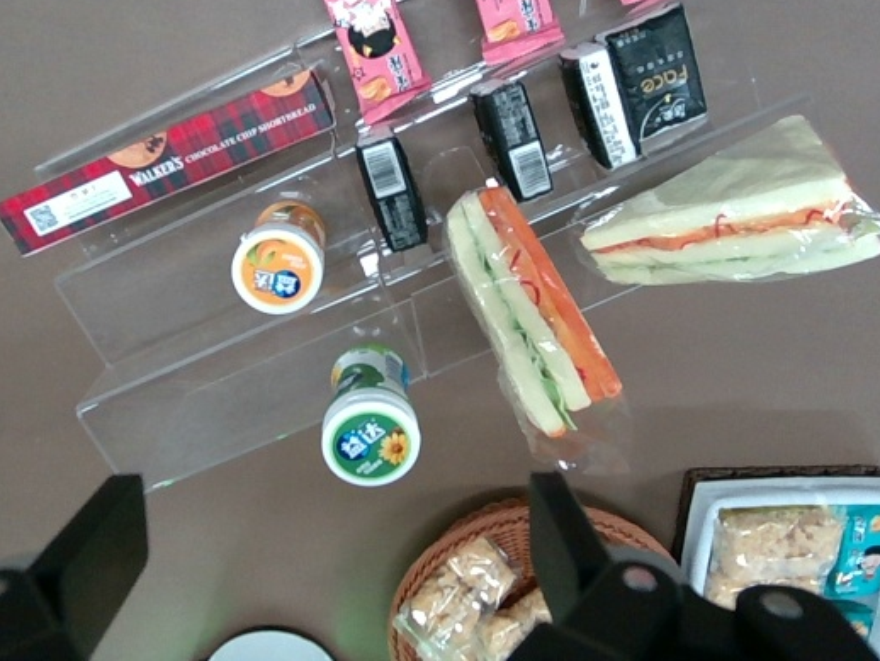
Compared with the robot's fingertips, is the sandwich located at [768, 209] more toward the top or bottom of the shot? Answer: top
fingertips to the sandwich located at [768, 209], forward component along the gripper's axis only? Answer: 18.2 cm
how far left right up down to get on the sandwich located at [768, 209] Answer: 20.2 cm right, 5.3 cm up
